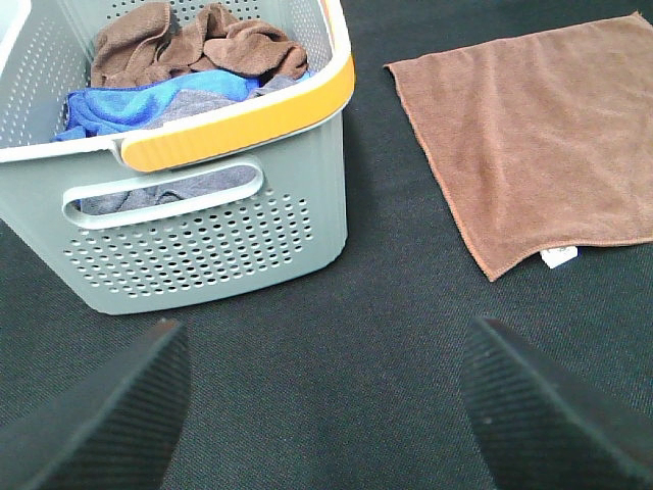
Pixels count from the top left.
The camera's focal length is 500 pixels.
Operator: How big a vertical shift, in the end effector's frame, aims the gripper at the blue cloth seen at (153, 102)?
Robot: 1 centimetre up
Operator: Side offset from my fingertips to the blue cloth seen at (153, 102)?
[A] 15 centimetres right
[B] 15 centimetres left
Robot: B
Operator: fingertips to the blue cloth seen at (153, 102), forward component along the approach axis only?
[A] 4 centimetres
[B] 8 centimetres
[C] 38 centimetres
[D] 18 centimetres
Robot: C
